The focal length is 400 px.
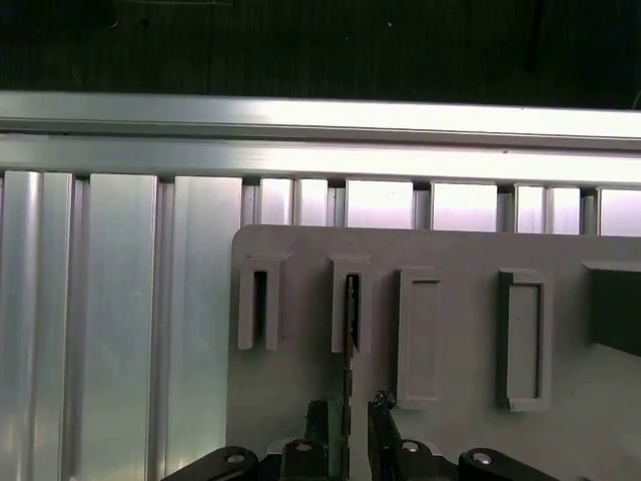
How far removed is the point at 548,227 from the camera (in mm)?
185

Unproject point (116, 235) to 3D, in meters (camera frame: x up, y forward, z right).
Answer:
(0.005, 0.182, -0.093)

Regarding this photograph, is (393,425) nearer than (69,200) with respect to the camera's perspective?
Yes

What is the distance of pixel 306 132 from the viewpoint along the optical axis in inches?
7.23

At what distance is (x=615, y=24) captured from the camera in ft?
3.34

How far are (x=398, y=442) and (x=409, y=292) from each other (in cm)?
6.3

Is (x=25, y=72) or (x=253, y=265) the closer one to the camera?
(x=253, y=265)

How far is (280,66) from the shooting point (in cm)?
98.7

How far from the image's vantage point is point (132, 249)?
0.596 feet

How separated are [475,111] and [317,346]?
0.13 metres

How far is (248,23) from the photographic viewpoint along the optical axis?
988mm

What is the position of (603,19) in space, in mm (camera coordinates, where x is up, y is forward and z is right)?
(586, 1017, 736)

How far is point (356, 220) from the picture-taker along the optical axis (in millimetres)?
183

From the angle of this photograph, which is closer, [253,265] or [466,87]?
[253,265]

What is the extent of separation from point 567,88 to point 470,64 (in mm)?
261

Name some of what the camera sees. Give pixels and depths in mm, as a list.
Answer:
- grey holder (451, 252): 177 mm

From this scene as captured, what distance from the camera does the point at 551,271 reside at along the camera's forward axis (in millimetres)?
178

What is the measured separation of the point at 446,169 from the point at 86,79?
1.10 m
